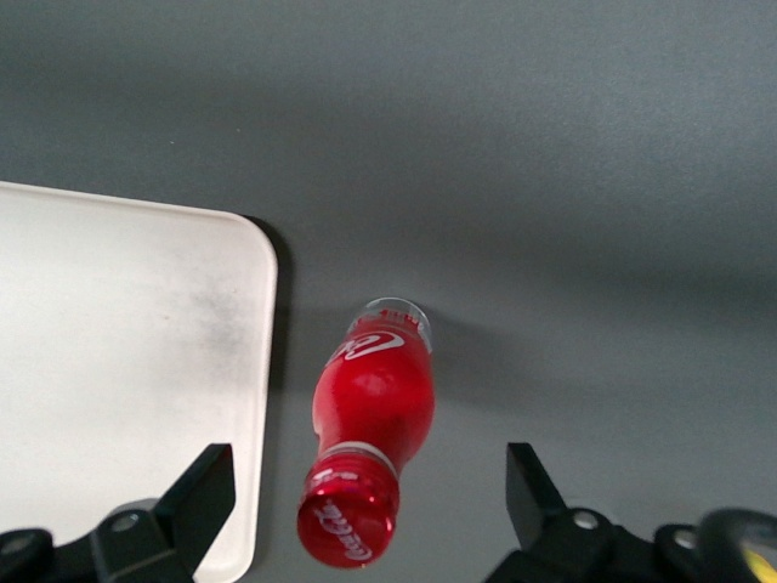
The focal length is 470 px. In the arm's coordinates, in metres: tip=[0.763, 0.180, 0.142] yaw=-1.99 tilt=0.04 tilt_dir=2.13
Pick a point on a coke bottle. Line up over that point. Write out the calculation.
Coke bottle: pixel (369, 395)
Going straight down, the gripper lands at: (364, 452)
Offset right in the image ≈ 0.001 m
Offset up in the image ≈ 0.013 m
Image right, in the arm's axes = (cos(yaw), sin(yaw)) = (cos(-1.99), sin(-1.99)) = (-0.407, -0.913)
Image up, in the arm's axes = (-sin(yaw), cos(yaw)) = (0.913, -0.407)
Move = offset right · image right + offset up · image up = 0.001 · (-0.407, -0.913) + 0.013 · (0.913, -0.407) = (0.011, -0.006) m
New position = tip + move = (0.763, 0.180) + (0.011, -0.006) = (0.774, 0.174) m
Length of the move = √(0.011² + (-0.006)²) = 0.013 m
Already lined up (within 0.02 m)? 0.013 < 0.02, so yes
